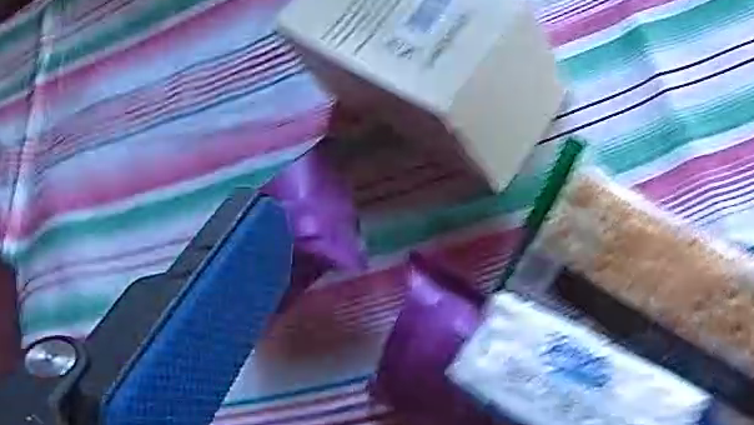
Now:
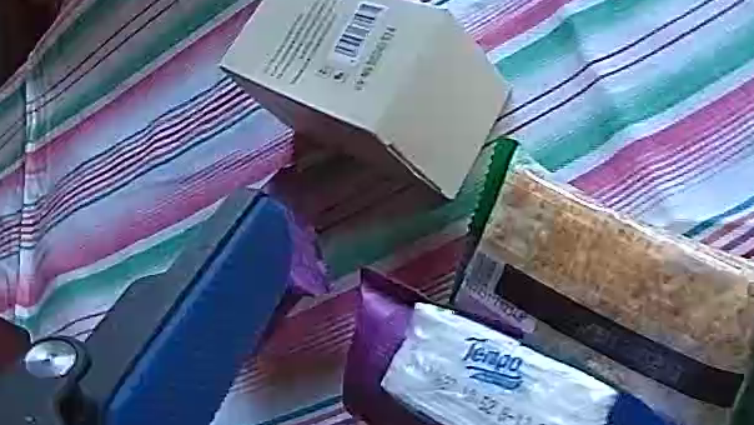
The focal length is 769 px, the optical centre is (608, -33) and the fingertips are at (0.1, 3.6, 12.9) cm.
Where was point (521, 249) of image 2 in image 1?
[581, 250]
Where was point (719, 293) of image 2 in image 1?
out of view
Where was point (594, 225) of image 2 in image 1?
[662, 234]
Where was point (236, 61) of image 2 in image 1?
[294, 22]
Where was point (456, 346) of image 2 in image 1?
[536, 340]
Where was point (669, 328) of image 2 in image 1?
[729, 343]
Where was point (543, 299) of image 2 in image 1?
[600, 302]
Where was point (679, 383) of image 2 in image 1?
[731, 398]
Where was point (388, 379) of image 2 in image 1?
[455, 367]
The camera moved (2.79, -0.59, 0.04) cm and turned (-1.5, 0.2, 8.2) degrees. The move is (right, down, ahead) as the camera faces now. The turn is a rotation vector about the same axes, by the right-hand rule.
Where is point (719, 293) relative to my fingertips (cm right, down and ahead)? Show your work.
In image 1: out of view, so can't triangulate
Estimated depth ≈ 18.0 cm
Right of the camera ≈ 2.8 cm
Down from the camera ≈ 8.2 cm
Offset = (right, down, depth) - fingertips = (2.8, 8.2, 18.0) - (0.1, 3.6, 12.9) = (2.7, 4.6, 5.1) cm
Would closing now pinch that exact spot? no
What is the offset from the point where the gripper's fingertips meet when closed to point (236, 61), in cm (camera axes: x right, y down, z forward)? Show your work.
In image 1: (294, 22)
Lens distortion: too large to triangulate
Estimated depth ≈ 27.2 cm
Right of the camera ≈ -14.5 cm
Down from the camera ≈ 3.7 cm
Offset = (right, down, depth) - fingertips = (-14.5, 3.7, 27.2) - (0.1, 3.6, 12.9) = (-14.6, 0.1, 14.3) cm
Would closing now pinch that exact spot? no
